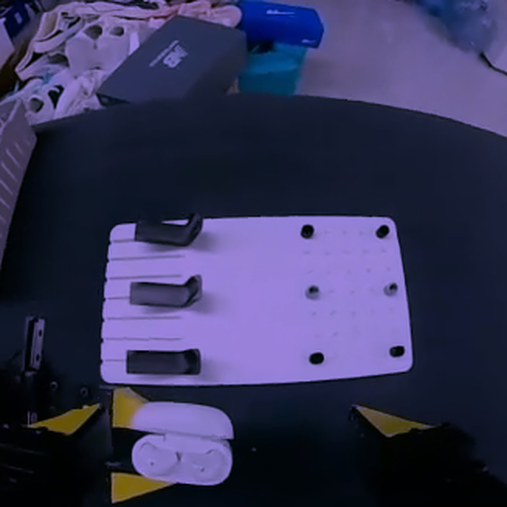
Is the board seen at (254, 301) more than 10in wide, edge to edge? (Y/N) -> N
